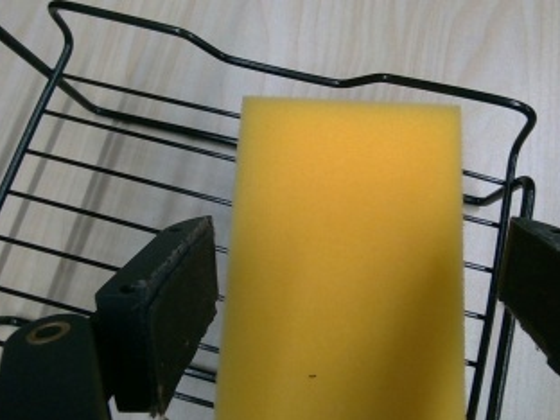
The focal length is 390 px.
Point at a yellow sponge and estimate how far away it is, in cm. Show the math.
Position in the image: (345, 270)
Endpoints: (230, 263), (462, 263)
Span in the image = 462 - 230 = 232 px
True span ≈ 6.7 cm
Depth = focal length × true span / span in the image = 390 × 6.7 / 232 = 11.3 cm
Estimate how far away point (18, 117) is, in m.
0.191
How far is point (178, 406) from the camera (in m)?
0.166
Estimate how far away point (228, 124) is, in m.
0.191
